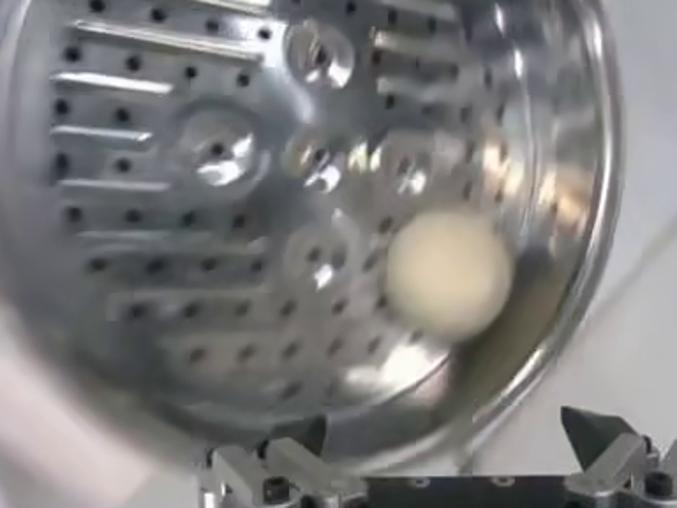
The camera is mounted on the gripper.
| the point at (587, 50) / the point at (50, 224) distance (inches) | 10.7 |
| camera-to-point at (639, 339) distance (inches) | 20.9 |
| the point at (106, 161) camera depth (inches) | 11.2 |
